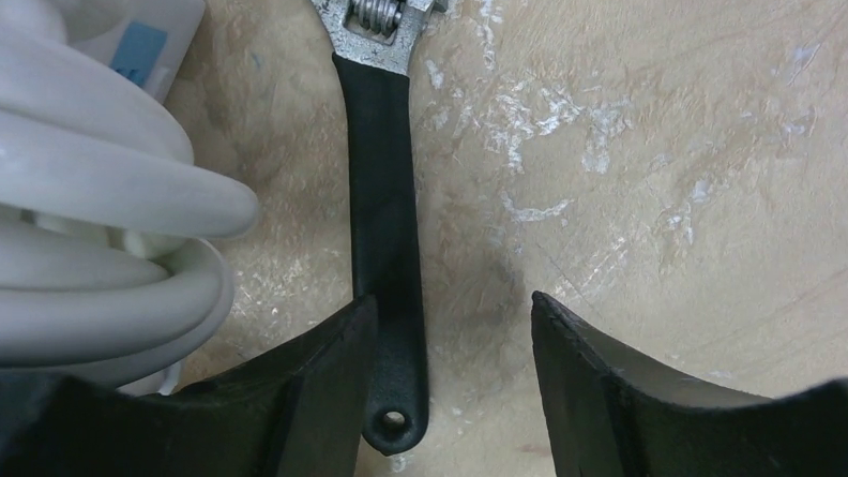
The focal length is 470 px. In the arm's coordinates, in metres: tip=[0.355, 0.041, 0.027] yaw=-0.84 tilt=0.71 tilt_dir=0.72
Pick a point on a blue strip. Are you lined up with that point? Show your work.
Blue strip: pixel (144, 40)
Where the gripper would land if lowered straight down: (451, 298)
Offset right in the image ≈ -0.078 m
Offset up in the image ≈ 0.076 m
Image right, in the arm's axes = (cos(yaw), sin(yaw)) = (cos(-0.84), sin(-0.84)) = (0.667, -0.745)
Image up, in the arm's axes = (-sin(yaw), cos(yaw)) = (0.745, 0.667)
Move = offset right × image right + offset up × image up = -0.078 × (0.667, -0.745) + 0.076 × (0.745, 0.667) = (0.005, 0.109) m
Target = tip + move = (0.355, 0.041) + (0.005, 0.109) = (0.360, 0.150) m
Length of the move = √(0.005² + 0.109²) = 0.109 m
Lined up (within 0.02 m)? 0.109 ≥ 0.02, so no
